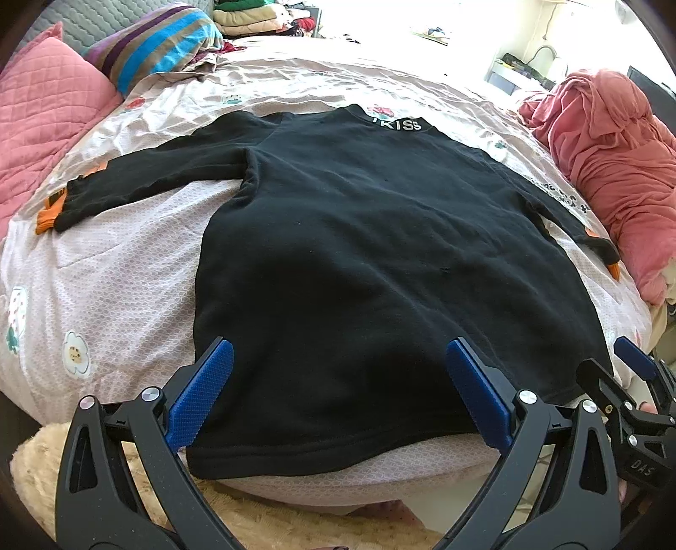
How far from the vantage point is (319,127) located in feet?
1.091

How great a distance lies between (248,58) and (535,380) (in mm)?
1102

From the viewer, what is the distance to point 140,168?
239 millimetres

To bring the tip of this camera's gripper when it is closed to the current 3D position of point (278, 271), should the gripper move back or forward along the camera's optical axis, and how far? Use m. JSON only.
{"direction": "forward", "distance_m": 0.029}

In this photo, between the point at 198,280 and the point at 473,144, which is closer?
the point at 198,280

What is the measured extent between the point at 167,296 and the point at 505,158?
60.6 cm

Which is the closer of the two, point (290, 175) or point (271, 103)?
point (290, 175)

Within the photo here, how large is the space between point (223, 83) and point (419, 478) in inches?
28.38

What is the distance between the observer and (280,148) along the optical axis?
28.0cm

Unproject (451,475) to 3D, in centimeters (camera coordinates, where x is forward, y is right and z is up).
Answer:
(12.6, 7.9, -14.4)

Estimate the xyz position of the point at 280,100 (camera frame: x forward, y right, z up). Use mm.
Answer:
(372, -99, 291)

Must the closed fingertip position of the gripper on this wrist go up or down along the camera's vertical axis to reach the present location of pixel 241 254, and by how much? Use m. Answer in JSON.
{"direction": "up", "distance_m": 0.044}

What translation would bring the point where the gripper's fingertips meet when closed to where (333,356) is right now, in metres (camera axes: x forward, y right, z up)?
(0.013, -0.002, -0.015)

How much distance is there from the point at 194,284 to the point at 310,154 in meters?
0.205

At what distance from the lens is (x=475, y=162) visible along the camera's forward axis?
0.366 metres

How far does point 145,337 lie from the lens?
136 millimetres

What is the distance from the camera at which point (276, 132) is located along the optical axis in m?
0.302

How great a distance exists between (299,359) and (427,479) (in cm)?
12.3

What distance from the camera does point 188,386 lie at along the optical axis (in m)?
0.072

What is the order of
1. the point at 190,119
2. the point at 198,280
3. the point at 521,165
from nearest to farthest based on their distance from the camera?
the point at 198,280 → the point at 190,119 → the point at 521,165

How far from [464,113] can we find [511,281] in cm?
59.4

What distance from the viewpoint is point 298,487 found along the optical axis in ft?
0.367

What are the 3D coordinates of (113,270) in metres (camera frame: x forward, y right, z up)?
(0.153, -0.181, 0.000)

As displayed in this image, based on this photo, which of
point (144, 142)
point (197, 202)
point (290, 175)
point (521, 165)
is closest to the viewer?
point (197, 202)

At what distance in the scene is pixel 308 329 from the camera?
0.150 m

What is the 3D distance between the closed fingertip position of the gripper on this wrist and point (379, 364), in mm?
33

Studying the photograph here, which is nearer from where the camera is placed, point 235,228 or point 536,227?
point 235,228
